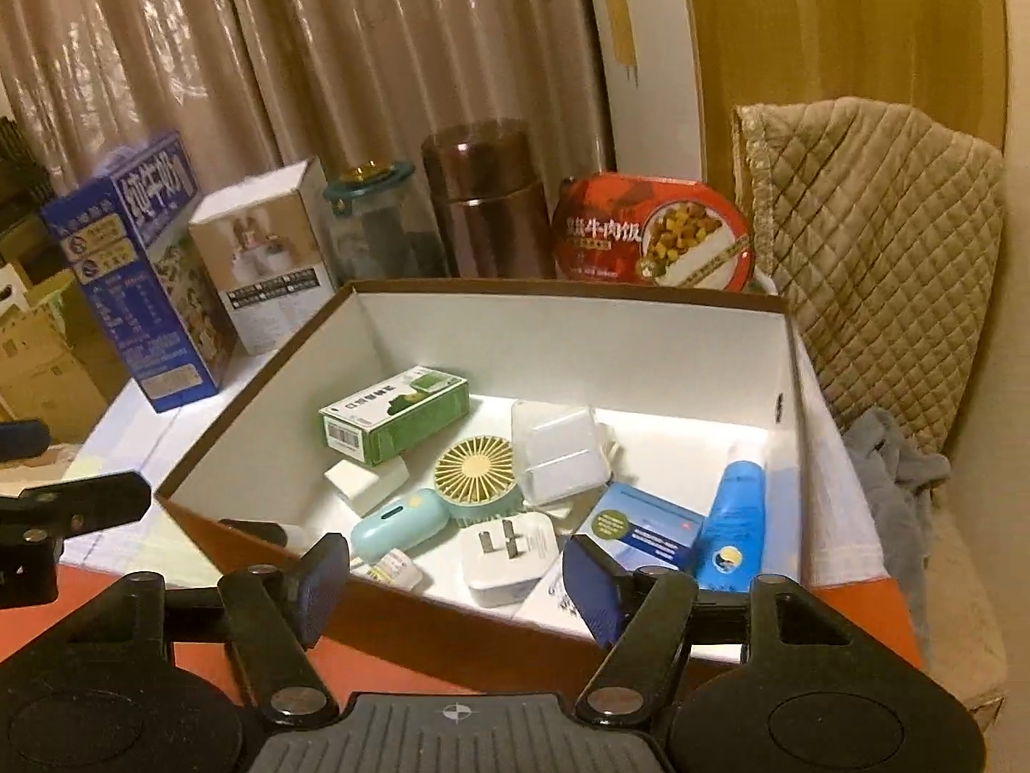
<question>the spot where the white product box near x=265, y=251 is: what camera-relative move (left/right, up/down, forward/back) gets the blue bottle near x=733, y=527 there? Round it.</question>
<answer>37 centimetres left, 24 centimetres up, 24 centimetres forward.</answer>
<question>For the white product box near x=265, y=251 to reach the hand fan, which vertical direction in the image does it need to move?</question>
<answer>Down.</answer>
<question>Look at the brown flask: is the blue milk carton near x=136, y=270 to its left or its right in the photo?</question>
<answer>Left.</answer>
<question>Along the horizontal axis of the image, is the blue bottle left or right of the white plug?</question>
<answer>Right.</answer>
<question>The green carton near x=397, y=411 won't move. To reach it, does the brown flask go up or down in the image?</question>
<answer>Down.</answer>
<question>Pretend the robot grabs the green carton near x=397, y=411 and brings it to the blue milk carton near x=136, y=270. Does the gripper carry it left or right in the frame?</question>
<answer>Left.</answer>
